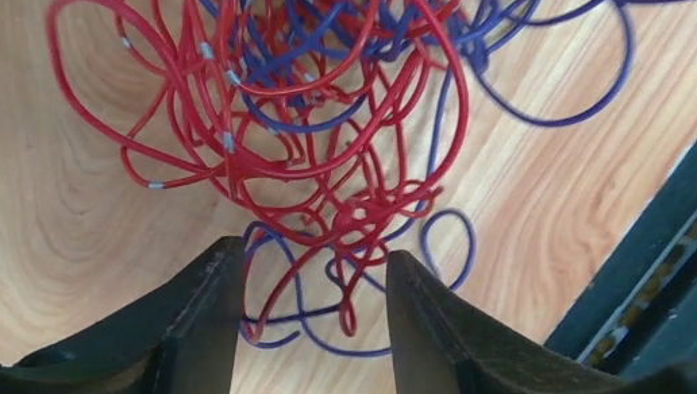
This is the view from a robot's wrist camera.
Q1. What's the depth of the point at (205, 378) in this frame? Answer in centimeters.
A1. About 10.2 cm.

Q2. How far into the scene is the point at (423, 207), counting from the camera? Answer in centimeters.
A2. Close to 18.4 cm.

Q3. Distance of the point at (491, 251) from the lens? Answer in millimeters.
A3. 196 mm from the camera.

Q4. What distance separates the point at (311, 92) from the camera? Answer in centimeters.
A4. 15.2 cm, roughly.

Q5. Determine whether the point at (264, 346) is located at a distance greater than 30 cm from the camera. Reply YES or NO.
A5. NO.

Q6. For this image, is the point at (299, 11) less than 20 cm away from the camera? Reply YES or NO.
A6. YES.

